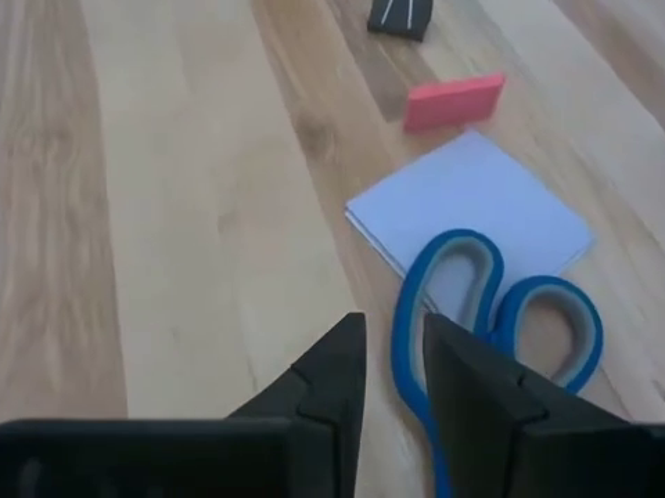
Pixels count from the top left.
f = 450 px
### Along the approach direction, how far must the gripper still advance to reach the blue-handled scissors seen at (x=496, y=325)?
about 4 cm

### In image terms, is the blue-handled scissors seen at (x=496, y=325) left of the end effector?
no

